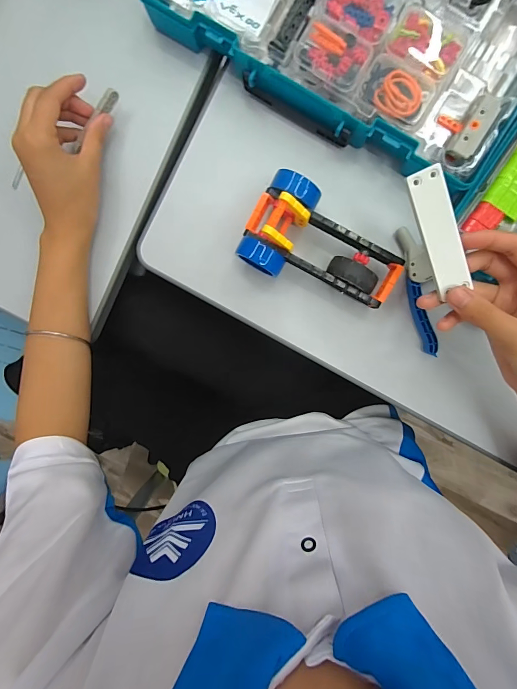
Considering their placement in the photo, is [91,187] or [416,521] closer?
[416,521]

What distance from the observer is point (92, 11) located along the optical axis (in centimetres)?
36.1

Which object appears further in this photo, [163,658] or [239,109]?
[239,109]

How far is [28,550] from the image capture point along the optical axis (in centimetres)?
26.6

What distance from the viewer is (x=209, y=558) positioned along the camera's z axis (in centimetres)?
24.2

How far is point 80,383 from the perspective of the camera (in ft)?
1.22

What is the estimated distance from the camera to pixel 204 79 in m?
0.36

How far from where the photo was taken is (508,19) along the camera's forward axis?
0.33 metres

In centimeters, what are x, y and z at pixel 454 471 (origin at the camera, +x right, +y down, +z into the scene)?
(58.4, 38.0, 101.6)

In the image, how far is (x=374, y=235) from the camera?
35.5cm

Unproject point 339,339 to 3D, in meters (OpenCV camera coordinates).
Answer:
(0.088, -0.006, 0.371)

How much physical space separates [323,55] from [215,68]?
0.11 meters

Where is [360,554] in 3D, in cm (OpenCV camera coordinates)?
(6.8, 14.1, 22.8)

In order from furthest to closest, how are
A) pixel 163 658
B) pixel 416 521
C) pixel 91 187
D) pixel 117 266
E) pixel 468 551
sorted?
pixel 117 266, pixel 91 187, pixel 416 521, pixel 468 551, pixel 163 658

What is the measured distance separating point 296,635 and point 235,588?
2.43 inches

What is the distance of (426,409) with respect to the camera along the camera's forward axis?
14.38 inches

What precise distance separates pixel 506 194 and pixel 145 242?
1.169 ft

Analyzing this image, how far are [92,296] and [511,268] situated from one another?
1.346ft

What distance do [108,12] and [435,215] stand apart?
39.9cm

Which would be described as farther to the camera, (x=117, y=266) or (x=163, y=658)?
(x=117, y=266)

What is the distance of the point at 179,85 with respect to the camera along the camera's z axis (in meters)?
0.36

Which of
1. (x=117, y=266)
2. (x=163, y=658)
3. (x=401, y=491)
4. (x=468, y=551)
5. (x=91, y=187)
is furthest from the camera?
(x=117, y=266)

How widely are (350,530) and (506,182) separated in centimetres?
32.7
